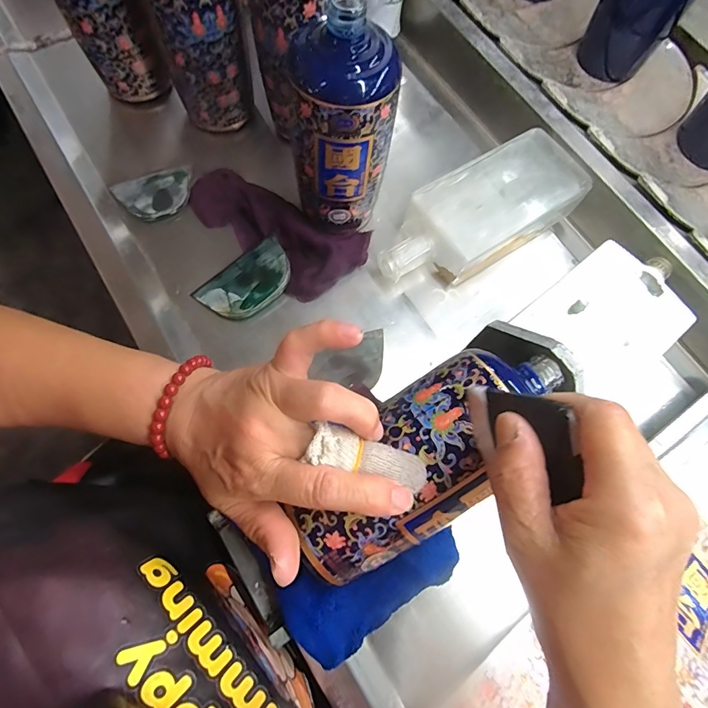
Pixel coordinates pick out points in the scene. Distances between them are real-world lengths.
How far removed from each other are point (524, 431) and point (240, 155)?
431mm

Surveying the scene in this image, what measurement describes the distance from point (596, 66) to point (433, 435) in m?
0.513

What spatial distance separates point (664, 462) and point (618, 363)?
105mm

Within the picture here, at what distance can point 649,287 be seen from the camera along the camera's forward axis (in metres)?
0.376

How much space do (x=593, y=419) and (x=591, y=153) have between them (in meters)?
0.377

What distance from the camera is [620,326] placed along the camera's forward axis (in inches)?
14.15

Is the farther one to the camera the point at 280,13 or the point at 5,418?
the point at 280,13

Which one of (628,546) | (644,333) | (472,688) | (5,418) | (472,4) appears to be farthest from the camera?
(472,4)

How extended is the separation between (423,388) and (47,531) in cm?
22.0

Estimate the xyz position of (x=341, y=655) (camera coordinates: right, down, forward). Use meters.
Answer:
(-0.008, 0.201, 0.275)

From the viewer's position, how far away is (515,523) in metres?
0.176

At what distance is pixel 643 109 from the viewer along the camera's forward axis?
1.539ft

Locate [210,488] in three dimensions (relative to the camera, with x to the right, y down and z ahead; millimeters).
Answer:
(-77, 72, 221)

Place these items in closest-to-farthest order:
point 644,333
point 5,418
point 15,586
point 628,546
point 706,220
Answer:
point 628,546 → point 15,586 → point 5,418 → point 644,333 → point 706,220

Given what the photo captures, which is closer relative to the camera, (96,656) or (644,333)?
(96,656)

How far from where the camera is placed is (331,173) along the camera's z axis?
336 mm

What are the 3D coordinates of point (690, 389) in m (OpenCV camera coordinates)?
(0.295, 0.031, 0.362)

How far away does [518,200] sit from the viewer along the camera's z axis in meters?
0.393

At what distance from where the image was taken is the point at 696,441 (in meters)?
0.375

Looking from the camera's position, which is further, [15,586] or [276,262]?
[276,262]

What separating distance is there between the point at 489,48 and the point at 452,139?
4.17 inches

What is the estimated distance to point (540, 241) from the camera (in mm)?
444

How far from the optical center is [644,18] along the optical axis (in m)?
0.423
